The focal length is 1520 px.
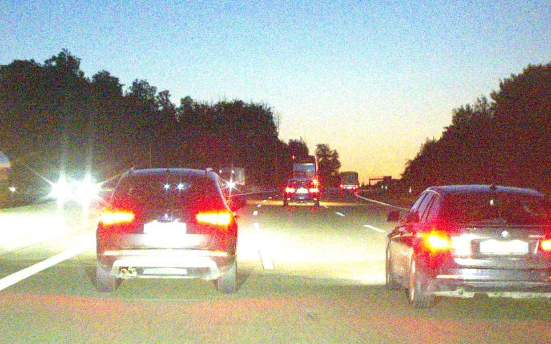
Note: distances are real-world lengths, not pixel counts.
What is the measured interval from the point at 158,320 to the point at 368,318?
228 cm

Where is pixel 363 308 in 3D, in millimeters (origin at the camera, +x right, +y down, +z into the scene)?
(1001, 1549, 17457)

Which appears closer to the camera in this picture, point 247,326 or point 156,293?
point 247,326

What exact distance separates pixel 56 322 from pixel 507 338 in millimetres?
4481

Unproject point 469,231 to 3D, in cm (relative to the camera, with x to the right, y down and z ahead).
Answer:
(194, 59, 1529)

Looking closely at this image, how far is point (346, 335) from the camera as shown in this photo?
14475mm

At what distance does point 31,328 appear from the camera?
14646 millimetres

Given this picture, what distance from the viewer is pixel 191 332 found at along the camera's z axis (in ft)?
47.8

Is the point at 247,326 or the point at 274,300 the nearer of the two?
the point at 247,326

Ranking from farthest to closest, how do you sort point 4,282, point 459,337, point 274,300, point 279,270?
point 279,270 > point 4,282 > point 274,300 > point 459,337

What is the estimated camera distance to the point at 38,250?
28614 mm

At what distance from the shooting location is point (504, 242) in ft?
49.5

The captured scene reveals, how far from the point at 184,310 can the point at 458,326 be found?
123 inches

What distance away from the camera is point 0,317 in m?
15.7

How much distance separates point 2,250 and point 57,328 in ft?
40.5

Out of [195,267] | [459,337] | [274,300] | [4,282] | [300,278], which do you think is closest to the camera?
[459,337]

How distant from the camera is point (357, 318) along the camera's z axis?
1625 cm

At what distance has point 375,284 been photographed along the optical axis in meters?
21.1

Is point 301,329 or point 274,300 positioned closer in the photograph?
point 301,329

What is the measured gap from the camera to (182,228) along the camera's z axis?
54.8 ft

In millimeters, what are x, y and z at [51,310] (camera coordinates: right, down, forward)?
(-2429, 1499, 16460)

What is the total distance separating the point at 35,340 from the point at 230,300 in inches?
180

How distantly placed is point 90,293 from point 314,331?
4835 mm
